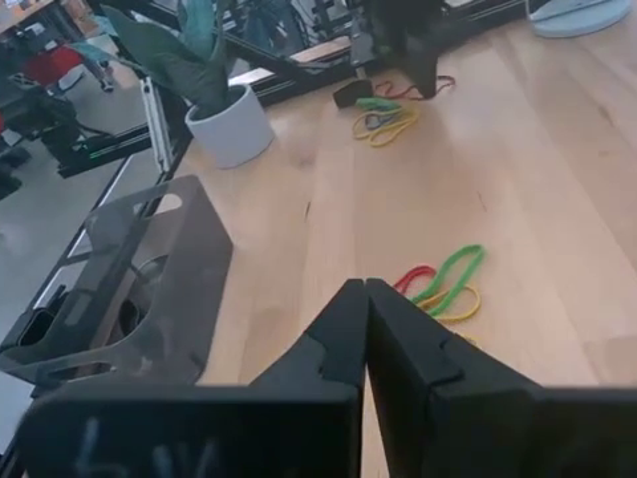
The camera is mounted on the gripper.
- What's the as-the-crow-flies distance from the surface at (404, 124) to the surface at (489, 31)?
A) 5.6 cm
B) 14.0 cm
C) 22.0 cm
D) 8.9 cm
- C
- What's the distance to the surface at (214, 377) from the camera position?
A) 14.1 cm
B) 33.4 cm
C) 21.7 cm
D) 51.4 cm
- B
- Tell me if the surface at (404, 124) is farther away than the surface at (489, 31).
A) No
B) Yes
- A
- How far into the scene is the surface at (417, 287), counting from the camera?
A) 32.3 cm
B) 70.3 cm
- A
